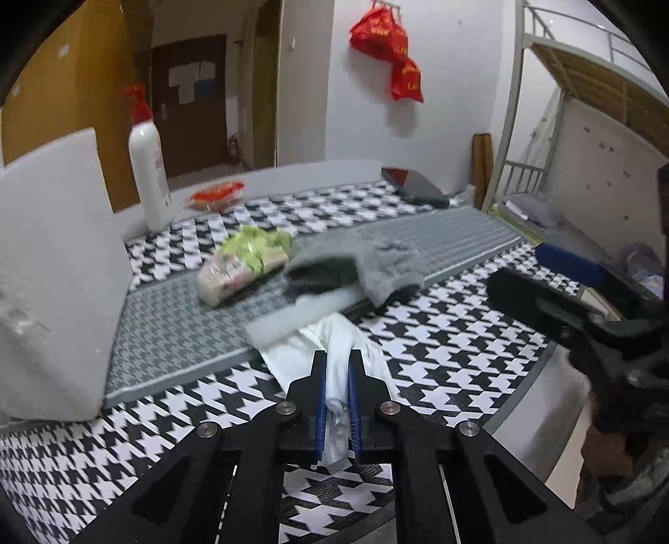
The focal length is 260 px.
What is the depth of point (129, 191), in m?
1.407
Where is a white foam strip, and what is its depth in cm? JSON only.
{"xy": [301, 320], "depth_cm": 16.9}
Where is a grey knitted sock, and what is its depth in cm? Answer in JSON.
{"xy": [368, 262], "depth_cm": 18.2}
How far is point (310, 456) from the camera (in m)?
0.067
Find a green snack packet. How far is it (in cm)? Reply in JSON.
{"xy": [246, 258], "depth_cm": 19.2}
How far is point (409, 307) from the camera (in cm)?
20.0
